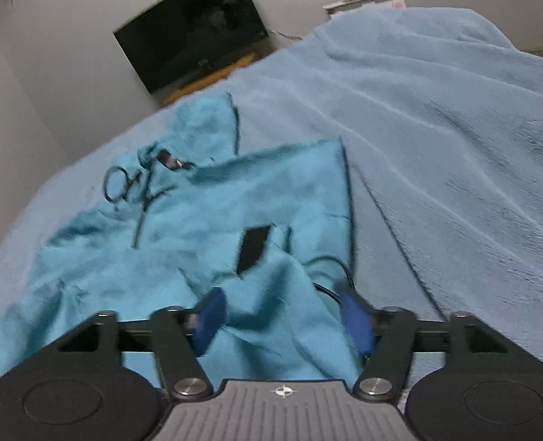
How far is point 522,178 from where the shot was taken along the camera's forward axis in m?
0.22

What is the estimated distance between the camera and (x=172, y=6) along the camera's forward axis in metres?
1.37

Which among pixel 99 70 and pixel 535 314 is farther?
pixel 99 70

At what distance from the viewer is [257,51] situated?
164.8cm

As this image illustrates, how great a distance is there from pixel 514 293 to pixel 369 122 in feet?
0.91

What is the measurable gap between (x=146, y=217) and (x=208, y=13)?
4.735ft

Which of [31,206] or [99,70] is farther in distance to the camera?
[99,70]

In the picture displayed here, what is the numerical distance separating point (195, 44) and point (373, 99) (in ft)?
4.79

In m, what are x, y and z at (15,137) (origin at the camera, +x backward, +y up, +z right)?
(-1.760, 0.610, -1.910)

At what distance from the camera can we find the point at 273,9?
1.53 meters

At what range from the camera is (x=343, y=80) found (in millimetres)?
506

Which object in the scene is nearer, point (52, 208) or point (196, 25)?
point (52, 208)

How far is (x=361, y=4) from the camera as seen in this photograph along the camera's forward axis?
135.9 centimetres

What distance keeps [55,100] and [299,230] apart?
8.100 feet

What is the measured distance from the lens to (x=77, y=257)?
464 mm

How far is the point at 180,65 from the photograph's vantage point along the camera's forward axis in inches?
62.98

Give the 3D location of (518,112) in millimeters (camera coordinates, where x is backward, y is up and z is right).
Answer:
(-258, 118, 265)

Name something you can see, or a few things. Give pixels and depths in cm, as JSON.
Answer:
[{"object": "dark TV", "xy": [192, 30], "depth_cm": 146.6}]
